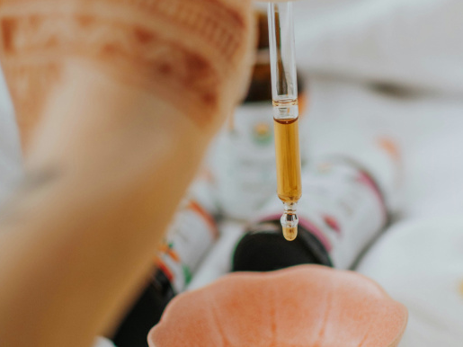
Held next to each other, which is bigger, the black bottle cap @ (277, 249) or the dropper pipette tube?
The dropper pipette tube
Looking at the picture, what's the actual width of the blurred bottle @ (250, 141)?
34 mm
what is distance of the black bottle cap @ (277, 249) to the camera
299 mm
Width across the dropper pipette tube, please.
7 mm
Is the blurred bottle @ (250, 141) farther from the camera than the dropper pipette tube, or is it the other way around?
The blurred bottle
